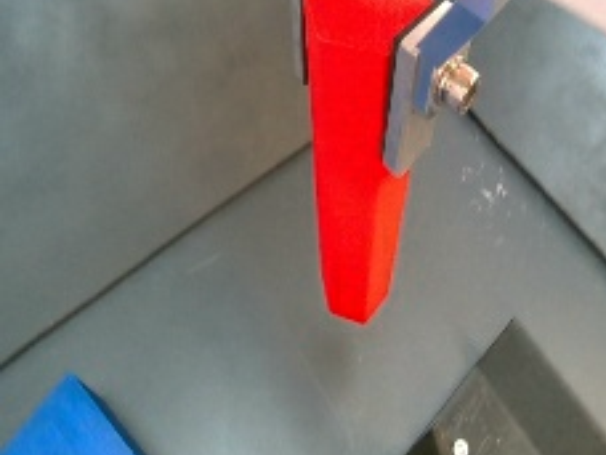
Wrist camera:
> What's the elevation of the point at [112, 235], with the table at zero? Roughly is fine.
3 cm
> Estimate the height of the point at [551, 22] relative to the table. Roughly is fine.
8 cm
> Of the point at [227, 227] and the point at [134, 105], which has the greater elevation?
The point at [134, 105]
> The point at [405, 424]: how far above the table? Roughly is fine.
0 cm
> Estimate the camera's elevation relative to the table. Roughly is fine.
32 cm
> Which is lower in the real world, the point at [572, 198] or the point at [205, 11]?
The point at [572, 198]
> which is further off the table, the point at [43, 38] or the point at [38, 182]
The point at [43, 38]
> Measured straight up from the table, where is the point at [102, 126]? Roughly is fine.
7 cm
